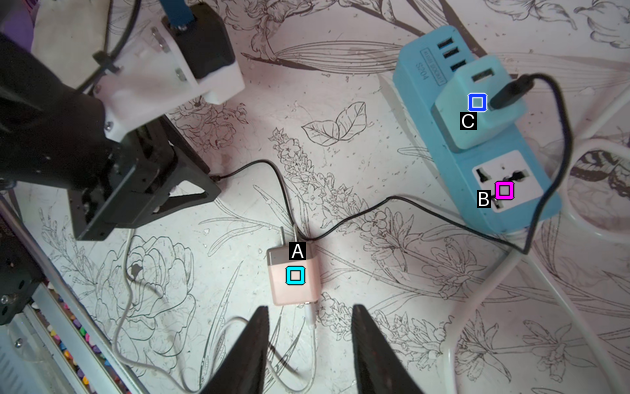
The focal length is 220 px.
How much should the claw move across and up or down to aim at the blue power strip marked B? 13.7 cm right, then 1.9 cm up.
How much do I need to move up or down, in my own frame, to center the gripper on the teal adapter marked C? 7.5 cm up.
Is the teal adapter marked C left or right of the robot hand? Right.
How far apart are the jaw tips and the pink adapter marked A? ~9.0 cm.
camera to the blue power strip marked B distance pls ~15.7 cm.
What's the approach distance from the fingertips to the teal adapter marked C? ~7.3 cm.
